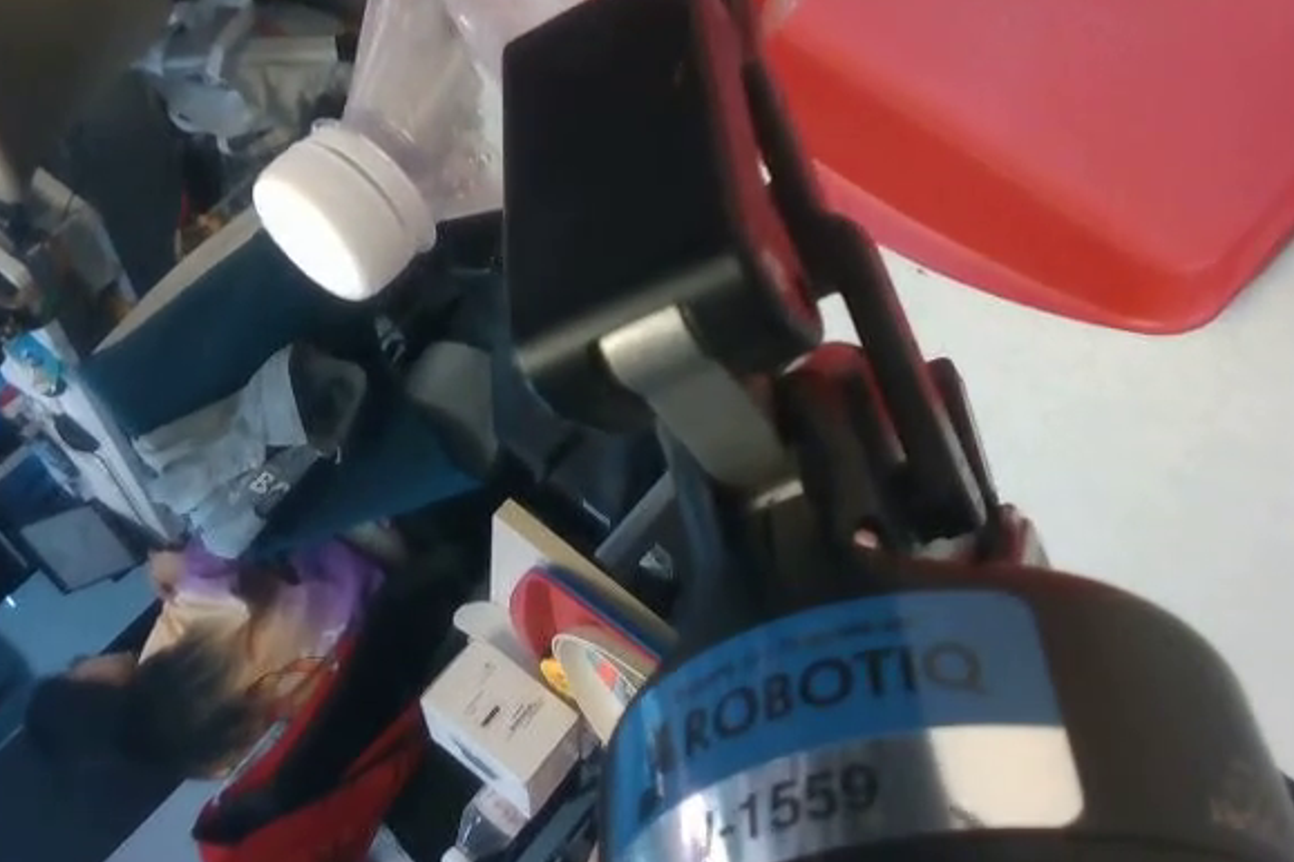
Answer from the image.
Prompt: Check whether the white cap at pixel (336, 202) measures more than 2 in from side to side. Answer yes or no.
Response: no

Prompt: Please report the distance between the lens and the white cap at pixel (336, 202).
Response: about 25.7 cm

